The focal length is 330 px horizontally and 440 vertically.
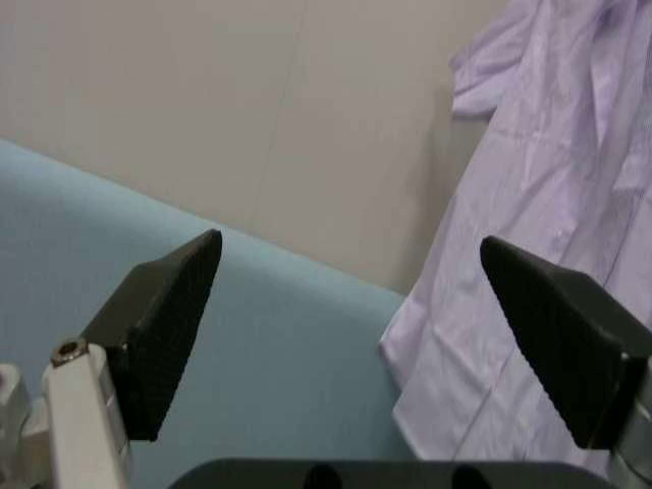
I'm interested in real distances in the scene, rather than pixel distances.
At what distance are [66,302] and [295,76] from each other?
20.05 inches

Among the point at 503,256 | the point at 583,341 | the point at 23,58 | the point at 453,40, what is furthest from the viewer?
the point at 453,40

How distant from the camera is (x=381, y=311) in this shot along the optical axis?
70.6cm

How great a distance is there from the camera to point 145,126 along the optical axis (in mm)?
589

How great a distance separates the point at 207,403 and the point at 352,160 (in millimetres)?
474

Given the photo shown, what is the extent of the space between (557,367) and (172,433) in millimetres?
680

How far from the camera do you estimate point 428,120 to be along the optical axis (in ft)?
2.47

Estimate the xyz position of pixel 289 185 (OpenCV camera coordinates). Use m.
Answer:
(-0.071, -0.096, 0.695)

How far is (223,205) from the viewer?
26.08 inches

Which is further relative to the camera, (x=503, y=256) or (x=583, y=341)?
(x=503, y=256)

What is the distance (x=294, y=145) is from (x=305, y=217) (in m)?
0.12

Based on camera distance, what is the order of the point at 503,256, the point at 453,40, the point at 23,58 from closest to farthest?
the point at 503,256 → the point at 23,58 → the point at 453,40

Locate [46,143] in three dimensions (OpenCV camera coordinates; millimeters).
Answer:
(-476, -133, 562)

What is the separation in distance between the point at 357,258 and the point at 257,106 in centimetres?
33.0

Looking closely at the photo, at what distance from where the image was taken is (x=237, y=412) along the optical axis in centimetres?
64.3

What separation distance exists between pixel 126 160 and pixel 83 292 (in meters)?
0.19

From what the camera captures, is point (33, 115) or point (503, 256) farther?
point (33, 115)

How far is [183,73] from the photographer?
1.965ft

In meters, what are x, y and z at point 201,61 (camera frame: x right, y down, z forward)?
(-0.225, -0.255, 0.604)

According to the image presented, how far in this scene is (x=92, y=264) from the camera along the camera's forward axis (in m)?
0.56

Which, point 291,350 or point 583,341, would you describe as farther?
point 291,350

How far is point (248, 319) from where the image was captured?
2.039 feet

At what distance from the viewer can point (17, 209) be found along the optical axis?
0.52 meters
